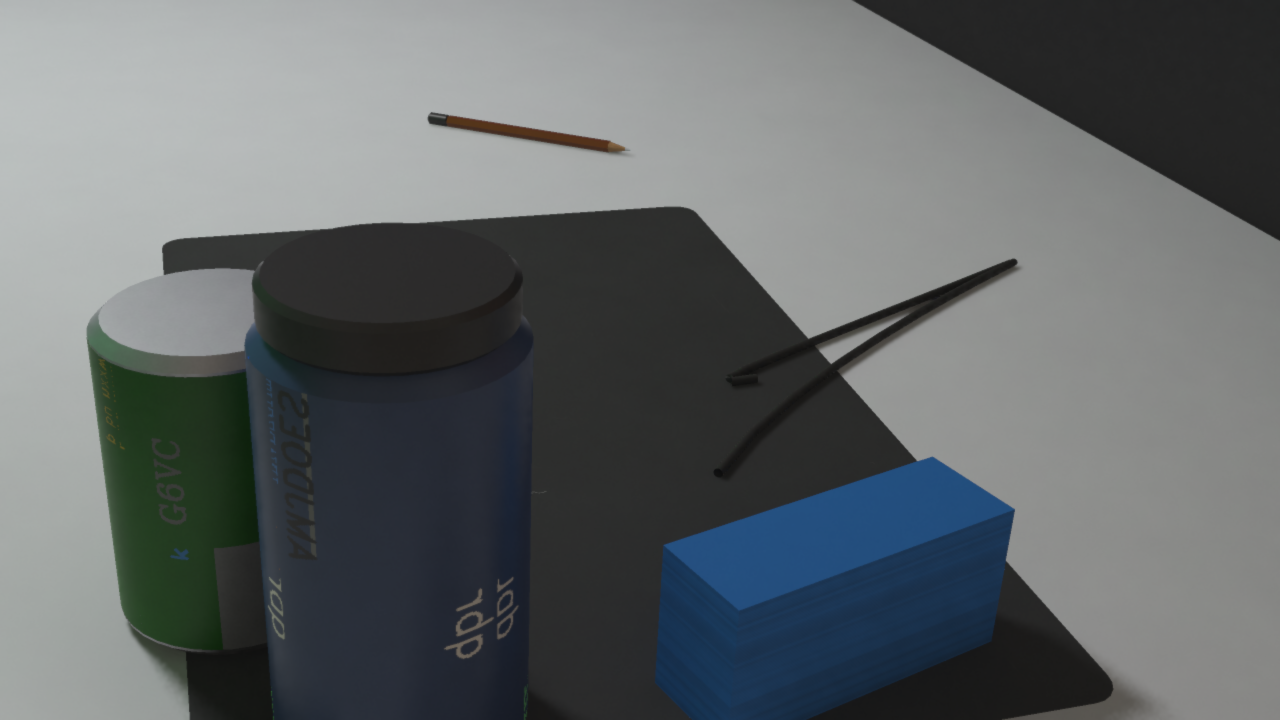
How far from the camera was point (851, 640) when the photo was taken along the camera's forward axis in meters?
0.487

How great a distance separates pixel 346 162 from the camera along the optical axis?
3.083 ft

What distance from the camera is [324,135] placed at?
0.983 metres

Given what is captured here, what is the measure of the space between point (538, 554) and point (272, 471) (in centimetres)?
17.4

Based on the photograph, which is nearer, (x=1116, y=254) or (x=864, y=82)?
(x=1116, y=254)

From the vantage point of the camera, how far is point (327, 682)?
16.92 inches

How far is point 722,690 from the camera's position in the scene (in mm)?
468

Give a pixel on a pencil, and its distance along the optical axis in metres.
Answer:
(525, 133), 0.990 metres

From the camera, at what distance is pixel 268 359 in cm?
40.0

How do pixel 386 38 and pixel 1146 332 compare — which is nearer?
pixel 1146 332

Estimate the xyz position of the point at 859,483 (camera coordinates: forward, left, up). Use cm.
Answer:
(51.8, -7.4, -4.2)

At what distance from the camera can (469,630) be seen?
1.405ft

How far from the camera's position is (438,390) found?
0.391 metres

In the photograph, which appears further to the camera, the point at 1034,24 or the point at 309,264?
the point at 1034,24

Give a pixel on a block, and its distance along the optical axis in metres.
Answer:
(830, 595), 0.471 metres

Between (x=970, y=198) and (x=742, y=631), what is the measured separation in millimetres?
537

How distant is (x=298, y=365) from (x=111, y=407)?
10.8cm

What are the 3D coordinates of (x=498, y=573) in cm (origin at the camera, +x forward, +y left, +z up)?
(42.9, 4.0, -6.0)

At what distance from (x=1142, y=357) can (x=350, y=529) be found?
468 millimetres
